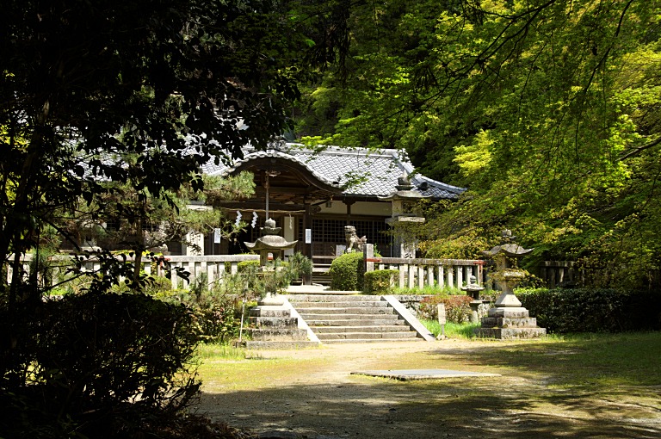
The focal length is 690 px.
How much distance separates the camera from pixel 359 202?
86.3 ft

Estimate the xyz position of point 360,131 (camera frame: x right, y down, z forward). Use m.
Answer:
(0.33, -0.98, 7.59)

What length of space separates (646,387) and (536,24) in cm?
453

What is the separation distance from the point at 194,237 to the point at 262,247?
235 inches

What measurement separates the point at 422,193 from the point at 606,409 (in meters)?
18.7

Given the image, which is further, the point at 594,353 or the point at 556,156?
the point at 594,353

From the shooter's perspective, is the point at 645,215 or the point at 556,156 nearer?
the point at 556,156

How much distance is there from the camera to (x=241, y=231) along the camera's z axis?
85.5 feet

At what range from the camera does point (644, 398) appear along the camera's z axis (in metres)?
7.42

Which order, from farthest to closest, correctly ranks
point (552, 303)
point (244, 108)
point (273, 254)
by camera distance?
point (273, 254), point (552, 303), point (244, 108)

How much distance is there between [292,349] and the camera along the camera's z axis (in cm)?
1421

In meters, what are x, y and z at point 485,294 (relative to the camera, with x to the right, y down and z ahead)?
(4.47, 2.16, 19.73)

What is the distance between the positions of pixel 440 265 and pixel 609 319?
4.76m

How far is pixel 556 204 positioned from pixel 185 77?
6.27 meters

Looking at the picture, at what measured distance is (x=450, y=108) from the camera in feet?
26.5

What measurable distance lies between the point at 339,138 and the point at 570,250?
14.3 m

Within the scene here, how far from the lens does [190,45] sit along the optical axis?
4621 millimetres

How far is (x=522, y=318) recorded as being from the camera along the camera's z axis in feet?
55.6

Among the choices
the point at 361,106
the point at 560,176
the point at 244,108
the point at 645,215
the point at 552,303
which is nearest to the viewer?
the point at 244,108

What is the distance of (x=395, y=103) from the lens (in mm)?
7172

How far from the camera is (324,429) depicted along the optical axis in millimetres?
5793

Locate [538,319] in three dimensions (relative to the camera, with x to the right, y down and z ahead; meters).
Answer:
(5.64, 2.72, 18.62)

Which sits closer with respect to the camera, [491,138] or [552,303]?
[491,138]
